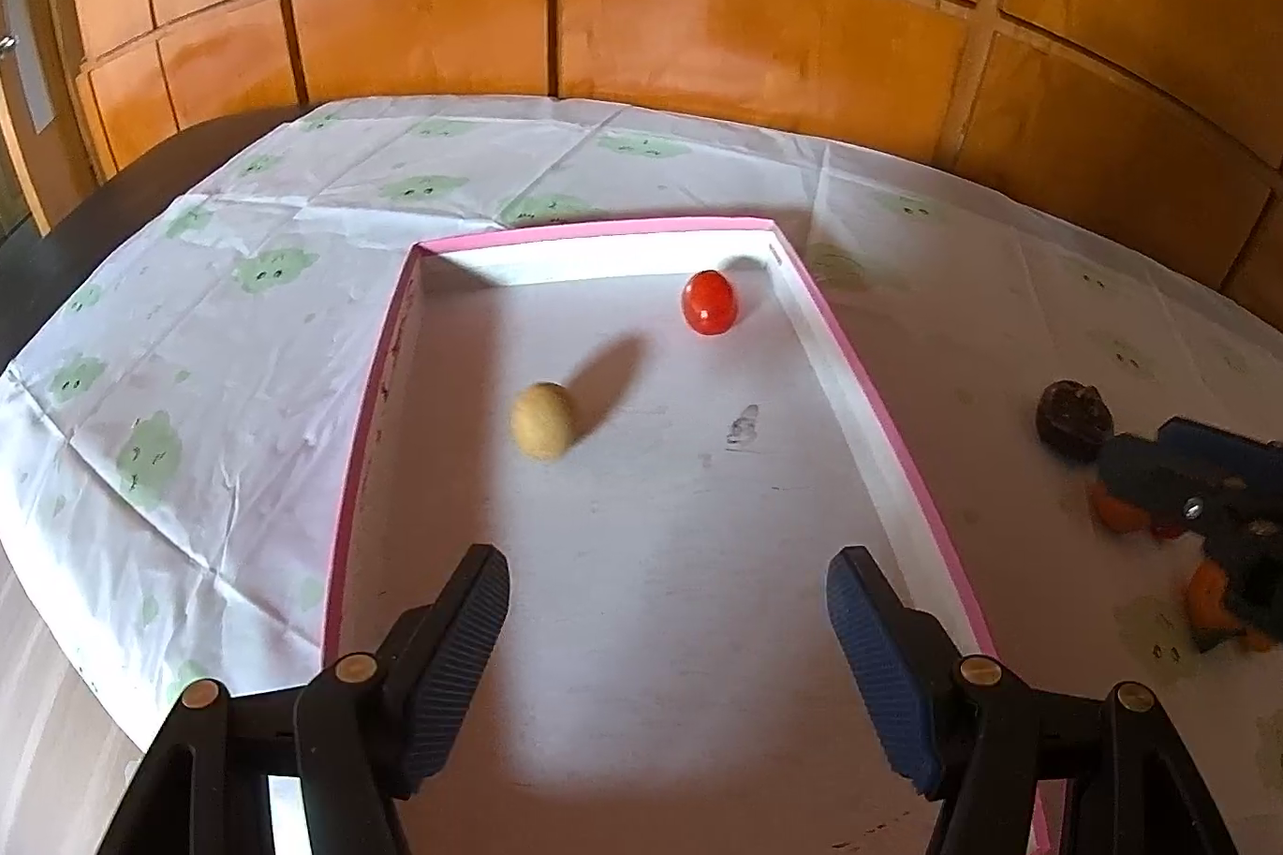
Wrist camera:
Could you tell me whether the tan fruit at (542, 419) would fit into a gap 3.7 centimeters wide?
Yes
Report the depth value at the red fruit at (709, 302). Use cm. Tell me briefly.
25.1 centimeters, roughly.
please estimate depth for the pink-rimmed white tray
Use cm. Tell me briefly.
Roughly 20.8 centimeters.
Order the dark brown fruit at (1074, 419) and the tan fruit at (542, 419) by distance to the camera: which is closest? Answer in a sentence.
Pretty sure it's the tan fruit.
